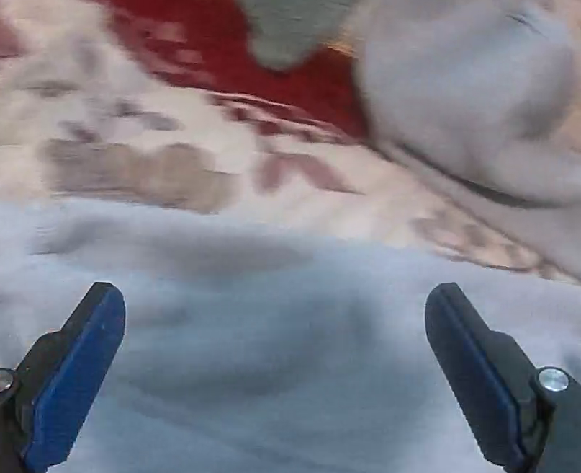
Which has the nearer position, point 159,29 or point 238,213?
point 238,213

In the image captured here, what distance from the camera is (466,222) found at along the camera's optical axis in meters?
0.33

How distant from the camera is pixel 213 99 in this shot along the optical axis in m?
0.37

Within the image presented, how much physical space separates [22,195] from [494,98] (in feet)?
1.04

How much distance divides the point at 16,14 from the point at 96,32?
0.257 ft

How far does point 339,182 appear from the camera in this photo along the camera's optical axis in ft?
1.08

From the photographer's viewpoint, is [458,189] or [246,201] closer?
[246,201]

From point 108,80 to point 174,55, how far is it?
0.08 metres

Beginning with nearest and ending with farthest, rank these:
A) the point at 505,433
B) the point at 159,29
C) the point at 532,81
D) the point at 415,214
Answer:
the point at 505,433 → the point at 532,81 → the point at 415,214 → the point at 159,29

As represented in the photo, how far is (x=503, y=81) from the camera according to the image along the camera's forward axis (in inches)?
10.33

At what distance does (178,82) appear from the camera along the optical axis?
36.8 centimetres

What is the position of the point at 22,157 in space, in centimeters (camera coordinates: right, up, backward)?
(-18.0, 4.7, -25.8)

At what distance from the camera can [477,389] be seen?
8.7cm

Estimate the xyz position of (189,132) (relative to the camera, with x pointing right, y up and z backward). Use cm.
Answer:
(-7.9, 8.0, -33.3)

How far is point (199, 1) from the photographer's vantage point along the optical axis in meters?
0.38

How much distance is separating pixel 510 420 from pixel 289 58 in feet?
1.24

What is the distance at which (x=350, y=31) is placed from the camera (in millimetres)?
398

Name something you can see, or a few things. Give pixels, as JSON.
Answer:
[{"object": "pale blue pants", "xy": [279, 404]}]
